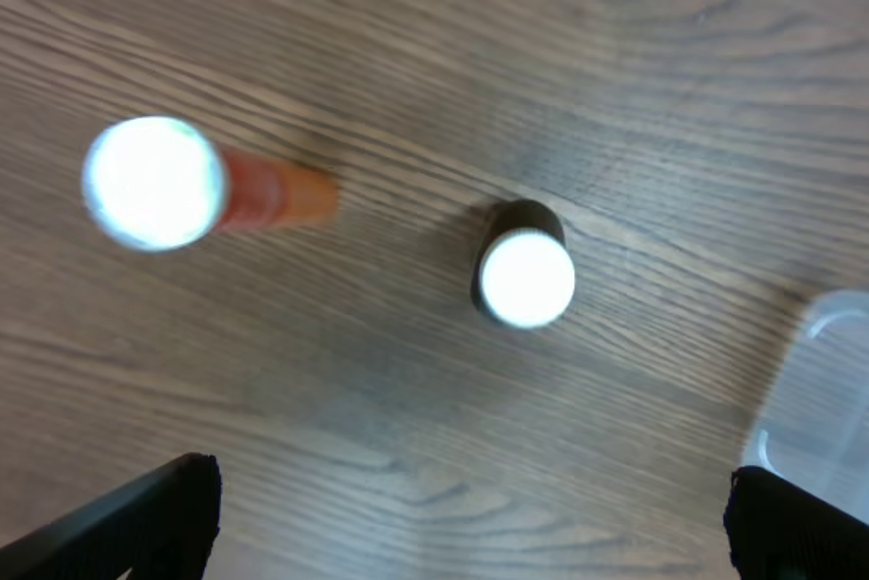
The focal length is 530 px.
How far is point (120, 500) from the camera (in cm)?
7.3
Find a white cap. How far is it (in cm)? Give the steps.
Pixel: (154, 172)
Edges: (154, 117), (154, 249)
Size in the image = 249 - 117 = 132 px
Real size ≈ 3.4 cm
Depth = focal length * real size / size in the image = 530 * 3.4 / 132 = 13.7 cm
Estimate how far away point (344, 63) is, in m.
0.261
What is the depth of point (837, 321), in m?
0.274
